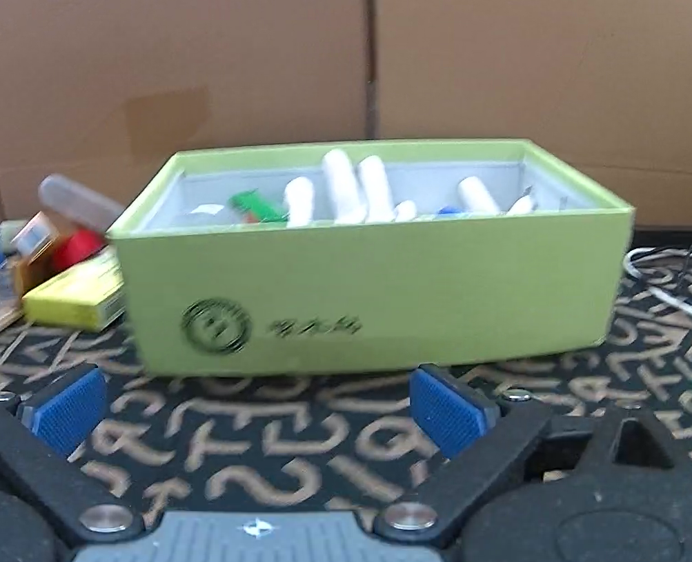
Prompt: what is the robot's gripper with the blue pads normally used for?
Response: grabbing and holding objects

Prompt: Not the pixel distance, the real one: how far is the green box at (373, 294) from point (123, 424)?
Response: 14.1 centimeters

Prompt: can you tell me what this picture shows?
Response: an open light green box with white cylindrical items and other things inside sits on a dark patterned cloth in front of brown cardboard, with a gripper's blue-padded fingers in the foreground.

Prompt: Which is more close to camera, point (10, 330) or the point at (194, 19)?
Response: Point (10, 330)

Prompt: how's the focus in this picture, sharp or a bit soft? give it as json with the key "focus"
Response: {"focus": "a bit soft"}

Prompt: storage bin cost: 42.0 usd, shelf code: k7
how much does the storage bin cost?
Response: 42.0 usd

